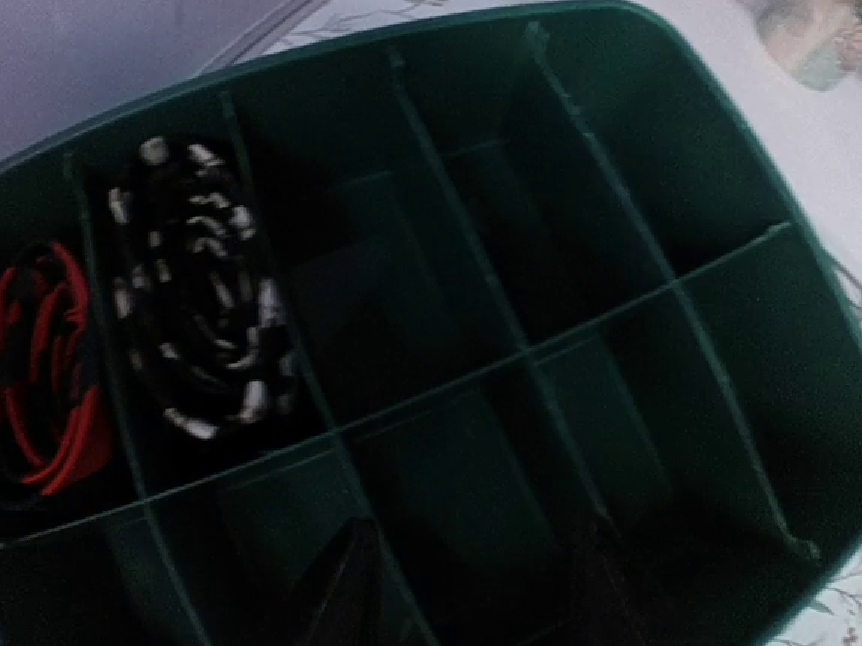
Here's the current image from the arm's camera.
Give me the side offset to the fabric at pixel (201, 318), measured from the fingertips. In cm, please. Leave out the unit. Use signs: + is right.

-8.7

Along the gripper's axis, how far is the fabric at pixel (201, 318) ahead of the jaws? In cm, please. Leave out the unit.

6.4

